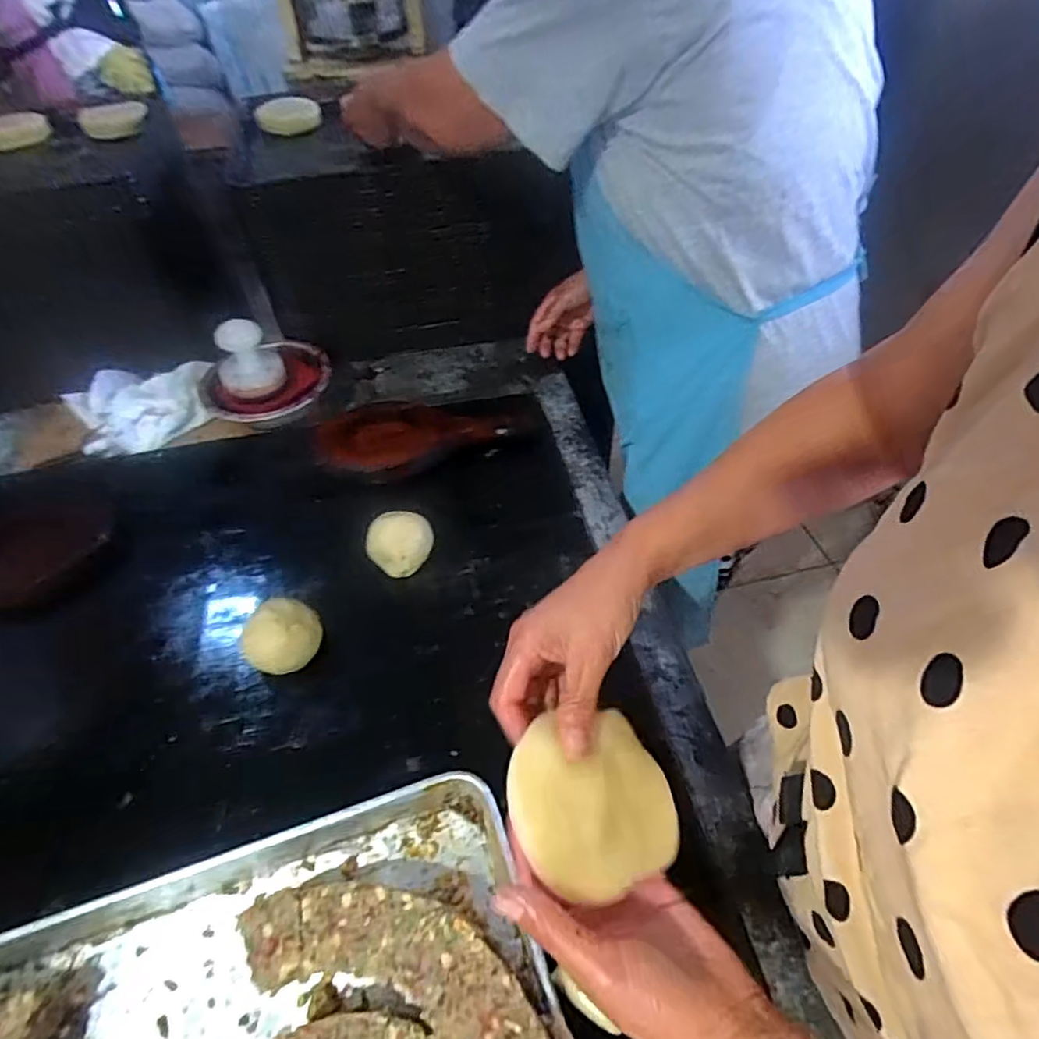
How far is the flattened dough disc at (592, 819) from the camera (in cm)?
34.7
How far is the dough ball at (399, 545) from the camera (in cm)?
68.8
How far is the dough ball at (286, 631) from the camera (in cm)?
60.9
